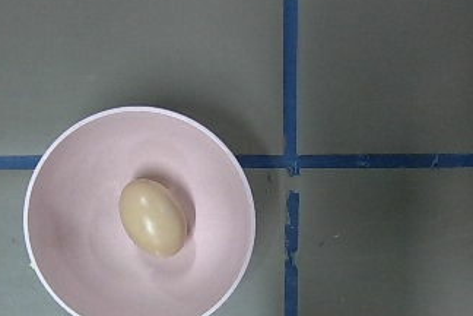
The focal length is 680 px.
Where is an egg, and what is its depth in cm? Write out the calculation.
Location: (154, 214)
Edges: (125, 188), (182, 246)
Size in the image = sqrt((182 - 125)**2 + (246 - 188)**2) = 81 px
Physical size ~ 5.6 cm
Depth = focal length * physical size / size in the image = 680 * 5.6 / 81 = 47.0 cm
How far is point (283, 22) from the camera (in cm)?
48.2
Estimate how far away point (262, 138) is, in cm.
49.4
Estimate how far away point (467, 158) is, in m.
0.493
